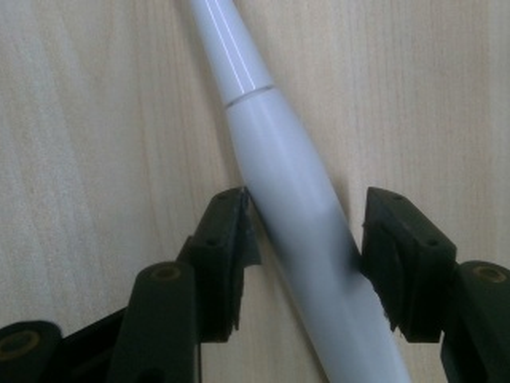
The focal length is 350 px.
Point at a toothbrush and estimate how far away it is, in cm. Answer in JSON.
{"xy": [284, 176], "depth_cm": 8.9}
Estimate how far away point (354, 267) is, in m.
0.096
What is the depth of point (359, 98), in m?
0.121
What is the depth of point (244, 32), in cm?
9.1
